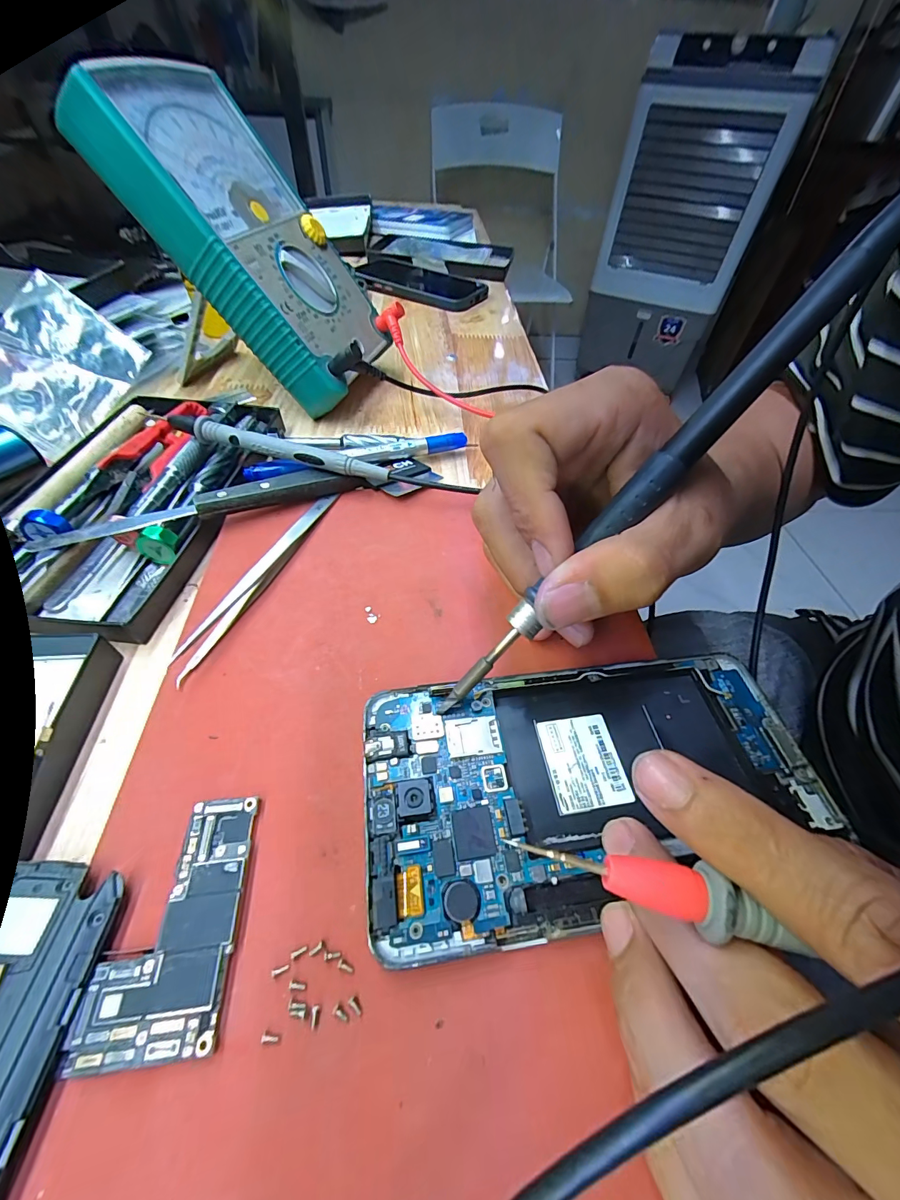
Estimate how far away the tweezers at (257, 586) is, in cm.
19.1
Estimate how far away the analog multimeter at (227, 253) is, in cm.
26.1
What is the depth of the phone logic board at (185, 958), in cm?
11.3
